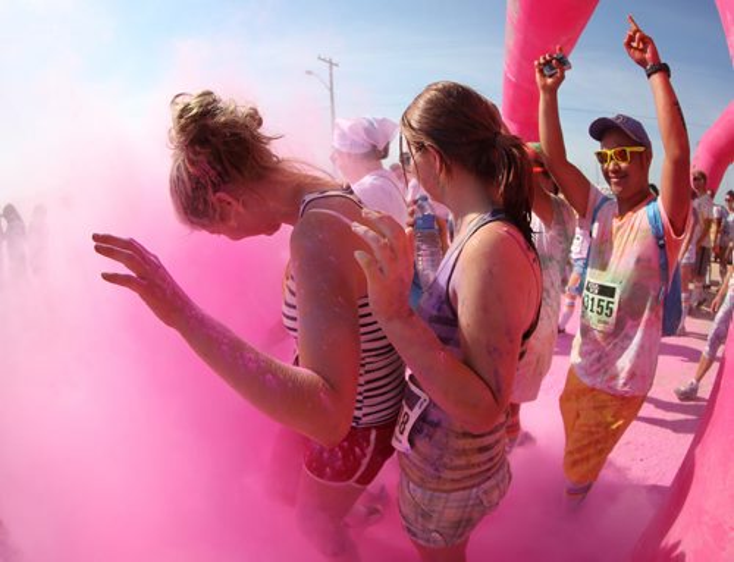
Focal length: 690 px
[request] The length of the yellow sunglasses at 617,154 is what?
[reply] About 0.16 m
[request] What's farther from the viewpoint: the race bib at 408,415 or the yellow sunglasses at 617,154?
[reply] The yellow sunglasses
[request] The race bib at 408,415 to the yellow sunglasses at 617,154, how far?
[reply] About 1.26 m
